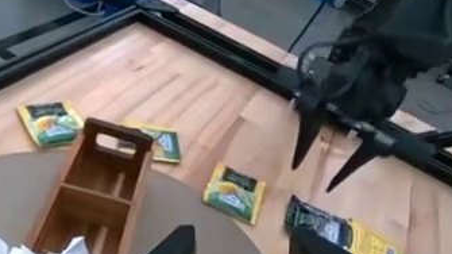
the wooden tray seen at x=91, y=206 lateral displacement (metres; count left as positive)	0.113
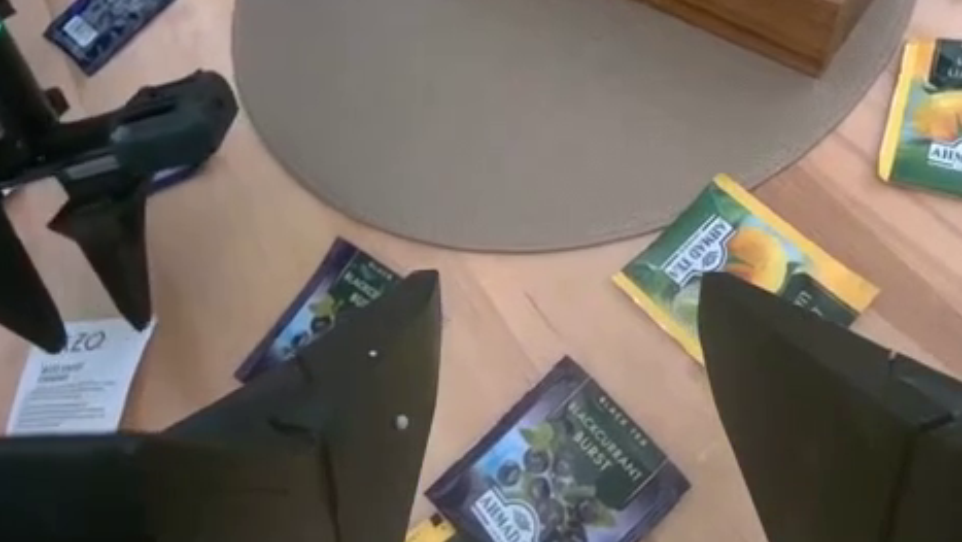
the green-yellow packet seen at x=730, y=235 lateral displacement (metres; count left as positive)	-0.076
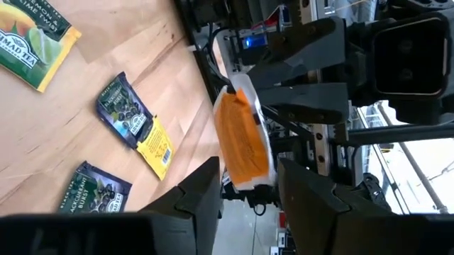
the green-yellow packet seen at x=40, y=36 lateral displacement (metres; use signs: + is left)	0.171
